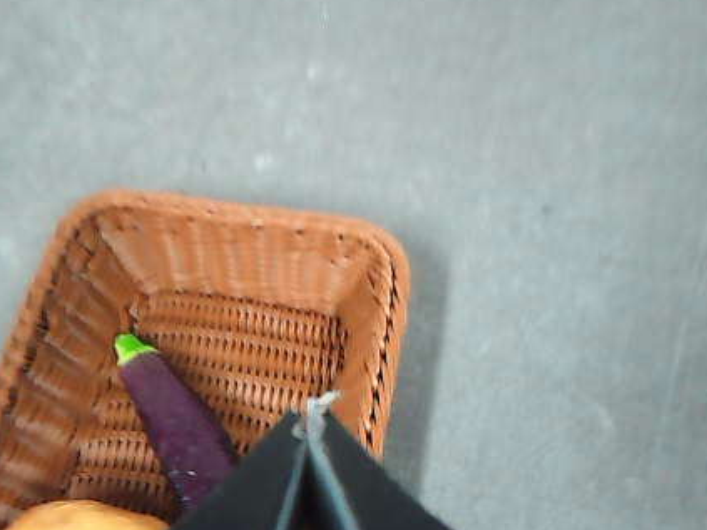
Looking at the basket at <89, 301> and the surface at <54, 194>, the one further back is the surface at <54, 194>.
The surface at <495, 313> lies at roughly 44 cm from the camera.
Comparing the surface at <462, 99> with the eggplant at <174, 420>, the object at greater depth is the surface at <462, 99>.
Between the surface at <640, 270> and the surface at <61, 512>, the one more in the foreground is the surface at <61, 512>.
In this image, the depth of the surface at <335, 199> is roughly 48 cm.
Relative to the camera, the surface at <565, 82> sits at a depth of 52 cm.
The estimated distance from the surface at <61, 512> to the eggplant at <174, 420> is 7 cm.
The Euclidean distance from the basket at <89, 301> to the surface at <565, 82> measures 34 cm.
